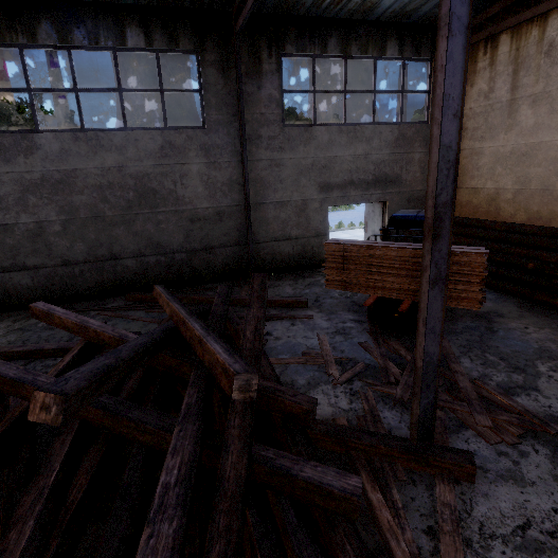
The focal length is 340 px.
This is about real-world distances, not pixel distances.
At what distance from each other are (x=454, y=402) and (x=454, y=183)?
3.32 meters

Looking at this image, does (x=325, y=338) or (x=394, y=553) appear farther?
(x=325, y=338)

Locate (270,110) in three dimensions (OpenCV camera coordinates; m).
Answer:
(-0.29, -5.21, 10.26)

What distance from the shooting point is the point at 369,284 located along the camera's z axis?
257 inches

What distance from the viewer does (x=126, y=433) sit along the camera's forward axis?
3.40 meters

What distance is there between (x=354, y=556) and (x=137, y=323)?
702cm

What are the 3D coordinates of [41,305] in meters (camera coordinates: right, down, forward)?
(-4.25, 0.47, 5.83)

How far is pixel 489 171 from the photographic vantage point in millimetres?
11749

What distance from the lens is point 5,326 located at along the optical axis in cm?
841

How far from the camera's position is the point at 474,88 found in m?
11.7

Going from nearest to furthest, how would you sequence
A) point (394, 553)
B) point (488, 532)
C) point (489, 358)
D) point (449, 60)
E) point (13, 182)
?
point (449, 60) < point (394, 553) < point (488, 532) < point (489, 358) < point (13, 182)

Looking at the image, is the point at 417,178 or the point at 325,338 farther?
the point at 417,178

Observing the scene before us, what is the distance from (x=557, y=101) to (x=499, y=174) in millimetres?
2400

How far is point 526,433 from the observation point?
467cm

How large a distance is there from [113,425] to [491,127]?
1348 centimetres

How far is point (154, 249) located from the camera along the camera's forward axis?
10222mm

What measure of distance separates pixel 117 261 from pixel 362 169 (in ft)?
28.5

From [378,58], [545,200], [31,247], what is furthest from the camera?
[378,58]

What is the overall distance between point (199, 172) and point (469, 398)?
8.69 m

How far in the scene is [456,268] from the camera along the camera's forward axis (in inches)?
224

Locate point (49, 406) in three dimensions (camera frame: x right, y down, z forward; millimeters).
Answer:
(-1677, 923, 2410)

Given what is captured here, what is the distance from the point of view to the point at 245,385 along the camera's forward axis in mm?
2932

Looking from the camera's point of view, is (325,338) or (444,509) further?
(325,338)
